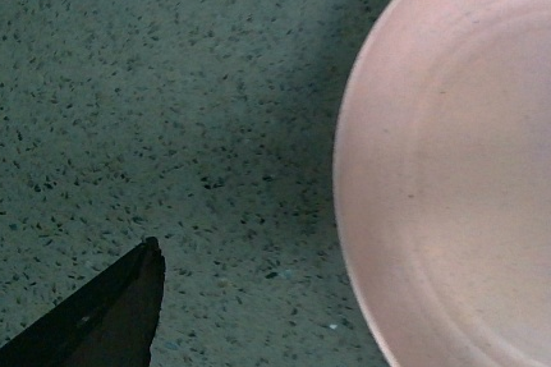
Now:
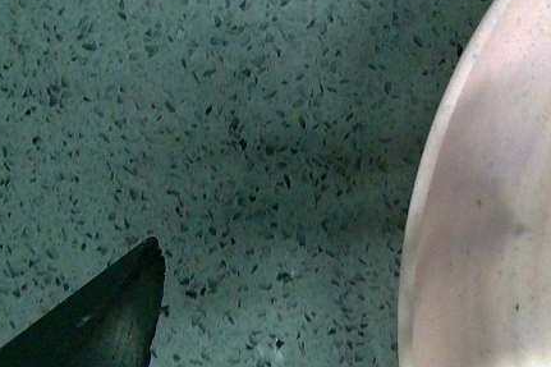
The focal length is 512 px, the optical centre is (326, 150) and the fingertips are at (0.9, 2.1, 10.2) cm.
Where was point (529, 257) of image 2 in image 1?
[418, 167]
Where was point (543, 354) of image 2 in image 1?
[427, 226]
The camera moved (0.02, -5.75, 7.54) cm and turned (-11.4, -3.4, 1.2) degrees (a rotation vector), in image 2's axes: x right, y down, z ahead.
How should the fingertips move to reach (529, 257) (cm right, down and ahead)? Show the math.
In image 1: (418, 167)
Lens distortion: small
With the camera's turn undone = (418, 167) rotated by (11.4, 3.4, -1.2) degrees = (451, 62)
Disparity in y = 62 − 257 = -195 px
Pixels from centre = 62 − 150 = -88 px
Depth = (focal length × move down − pixels from centre × move ahead) / disparity = (512 × (-5.75) − (-88) × 7.54) / (-195) = (-2944 − (-663.52)) / (-195) = -2280.48 / (-195) = 11.7 cm
Right of the camera = (x − centre x) × depth / focal length = (529 − 326) × 11.7 / 512 = 4.6 cm
Down from the camera = (y − centre y) × depth / focal length = (257 − 150) × 11.7 / 512 = 2.4 cm
Offset = (right, down, depth) − fingertips = (4.6, 2.4, 11.7) − (0.9, 2.1, 10.2) = (3.7, 0.3, 1.5) cm
Would closing now pinch that exact spot? maybe
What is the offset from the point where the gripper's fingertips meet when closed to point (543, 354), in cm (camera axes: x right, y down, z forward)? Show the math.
In image 1: (427, 226)
Lens distortion: small
With the camera's turn undone = (427, 226) rotated by (11.4, 3.4, -1.2) degrees = (458, 121)
Disparity in y = 121 − 354 = -233 px
Pixels from centre = 121 − 150 = -29 px
Depth = (focal length × move down − pixels from centre × move ahead) / disparity = (512 × (-5.75) − (-29) × 7.54) / (-233) = (-2944 − (-218.66)) / (-233) = -2725.34 / (-233) = 11.7 cm
Right of the camera = (x − centre x) × depth / focal length = (543 − 326) × 11.7 / 512 = 5.0 cm
Down from the camera = (y − centre y) × depth / focal length = (354 − 150) × 11.7 / 512 = 4.7 cm
Offset = (right, down, depth) − fingertips = (5.0, 4.7, 11.7) − (0.9, 2.1, 10.2) = (4.1, 2.6, 1.5) cm
Would closing now pinch that exact spot? no
